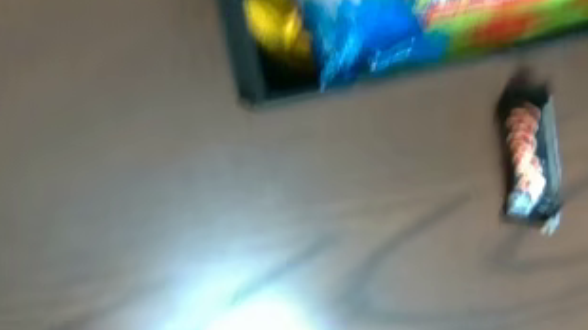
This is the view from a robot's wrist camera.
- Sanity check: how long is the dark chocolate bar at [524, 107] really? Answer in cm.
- I'd say 8.7cm.
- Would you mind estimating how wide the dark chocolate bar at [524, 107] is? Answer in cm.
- My estimate is 2.9cm.
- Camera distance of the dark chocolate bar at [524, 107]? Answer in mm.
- Estimated at 344mm.
